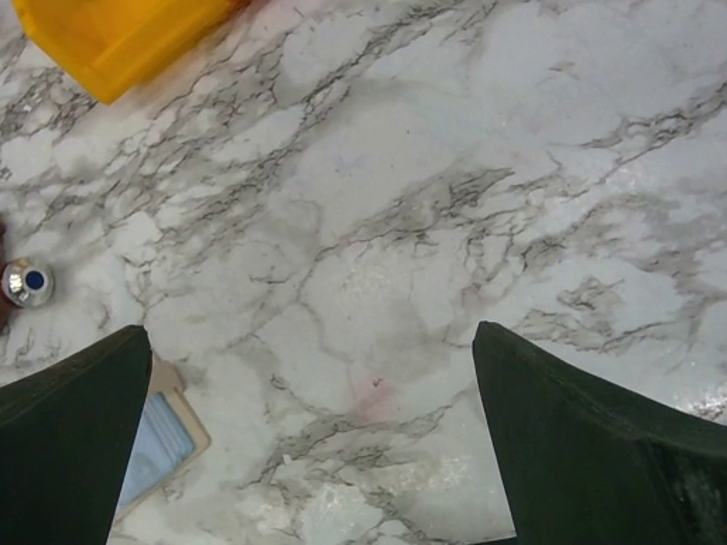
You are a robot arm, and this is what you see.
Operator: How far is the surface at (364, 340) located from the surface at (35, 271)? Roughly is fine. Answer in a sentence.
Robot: The 3D distance between the surface at (364, 340) and the surface at (35, 271) comes to 261 millimeters.
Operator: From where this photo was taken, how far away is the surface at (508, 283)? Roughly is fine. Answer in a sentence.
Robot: As far as I can tell, the surface at (508, 283) is 337 millimeters from the camera.
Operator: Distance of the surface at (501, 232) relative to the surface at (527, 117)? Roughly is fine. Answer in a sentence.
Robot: The surface at (501, 232) lies at a distance from the surface at (527, 117) of about 71 millimeters.
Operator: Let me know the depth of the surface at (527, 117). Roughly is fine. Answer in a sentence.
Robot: The surface at (527, 117) appears at a camera distance of 338 millimeters.
